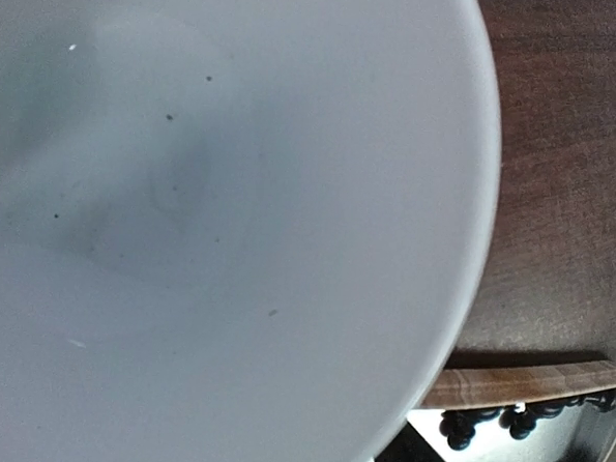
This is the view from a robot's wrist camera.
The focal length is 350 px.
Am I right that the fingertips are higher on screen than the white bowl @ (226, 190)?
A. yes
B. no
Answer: B
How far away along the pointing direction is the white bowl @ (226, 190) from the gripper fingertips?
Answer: 0.014 meters
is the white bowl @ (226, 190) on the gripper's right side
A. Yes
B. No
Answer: B
